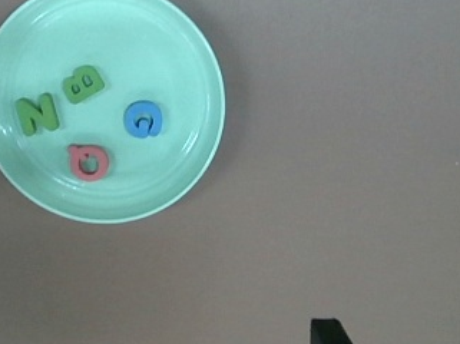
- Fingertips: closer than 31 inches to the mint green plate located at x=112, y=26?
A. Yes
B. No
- A
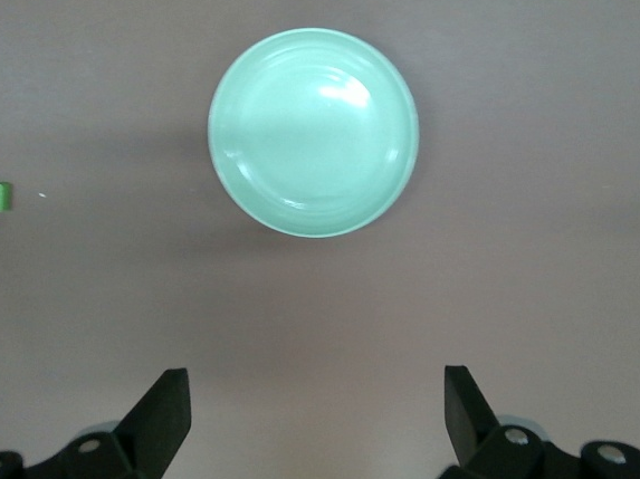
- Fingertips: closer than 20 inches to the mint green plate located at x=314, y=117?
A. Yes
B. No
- A
